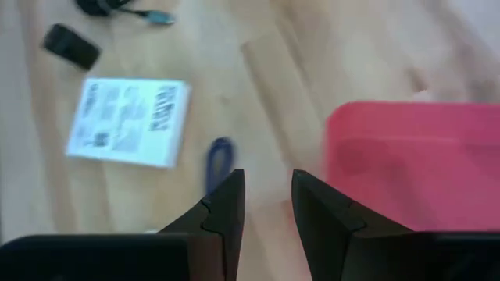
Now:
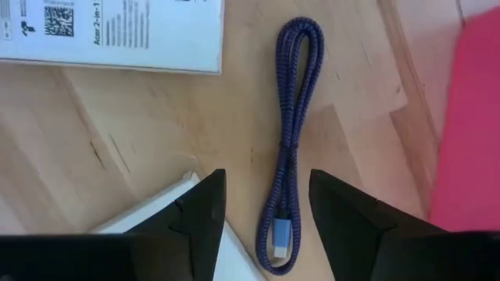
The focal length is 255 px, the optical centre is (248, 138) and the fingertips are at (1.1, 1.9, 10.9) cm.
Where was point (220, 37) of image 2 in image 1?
[170, 148]
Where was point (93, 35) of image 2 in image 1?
[112, 146]
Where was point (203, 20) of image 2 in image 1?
[160, 140]
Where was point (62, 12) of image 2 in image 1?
[103, 136]
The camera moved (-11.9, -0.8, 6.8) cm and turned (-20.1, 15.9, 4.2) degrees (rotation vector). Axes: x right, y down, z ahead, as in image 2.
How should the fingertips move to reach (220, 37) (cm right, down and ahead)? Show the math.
In image 1: (170, 148)
Lens distortion: small
Without the rotation = (170, 148) rotated by (20.1, -15.9, -4.2) degrees = (73, 60)
Disparity in x = 73 − 220 = -147 px
Pixels from centre = 73 − 248 = -175 px
Depth = (focal length × move right − pixels from centre × move ahead) / disparity = (255 × (-11.9) − (-175) × 6.8) / (-147) = (-3034.5 − (-1190)) / (-147) = -1844.5 / (-147) = 12.5 cm
Right of the camera = (x − centre x) × depth / focal length = (220 − 248) × 12.5 / 255 = -1.4 cm
Down from the camera = (y − centre y) × depth / focal length = (37 − 138) × 12.5 / 255 = -5.0 cm
From the fingertips = (right, down, depth) − fingertips = (-1.4, -5.0, 12.5) − (1.1, 1.9, 10.9) = (-2.5, -6.9, 1.6) cm
If I closed now, would that point be between the fingertips? no
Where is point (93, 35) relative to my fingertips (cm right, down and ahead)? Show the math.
In image 1: (112, 146)
Lens distortion: small
Without the rotation = (112, 146) rotated by (20.1, -15.9, -4.2) degrees = (-12, 60)
Disparity in x = -12 − 93 = -105 px
Pixels from centre = -12 − 248 = -260 px
Depth = (focal length × move right − pixels from centre × move ahead) / disparity = (255 × (-11.9) − (-260) × 6.8) / (-105) = (-3034.5 − (-1768)) / (-105) = -1266.5 / (-105) = 12.1 cm
Right of the camera = (x − centre x) × depth / focal length = (93 − 248) × 12.1 / 255 = -7.4 cm
Down from the camera = (y − centre y) × depth / focal length = (35 − 138) × 12.1 / 255 = -4.9 cm
From the fingertips = (right, down, depth) − fingertips = (-7.4, -4.9, 12.1) − (1.1, 1.9, 10.9) = (-8.5, -6.8, 1.2) cm
If I closed now, would that point be between the fingertips? no
